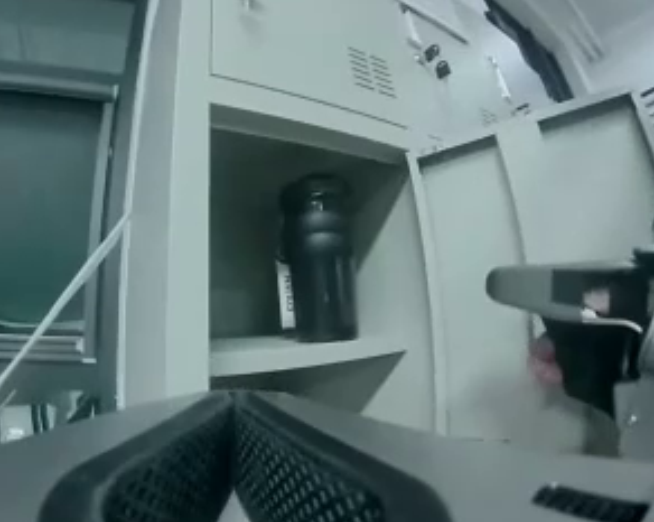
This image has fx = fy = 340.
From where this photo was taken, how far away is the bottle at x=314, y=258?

About 38.7 cm.

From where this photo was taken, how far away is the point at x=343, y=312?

About 39.1 cm.

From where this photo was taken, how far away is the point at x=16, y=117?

About 74.6 cm.

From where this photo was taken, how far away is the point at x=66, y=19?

About 91.4 cm.

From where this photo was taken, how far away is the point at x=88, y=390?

About 75.6 cm.

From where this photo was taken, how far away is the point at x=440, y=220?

About 40.2 cm.

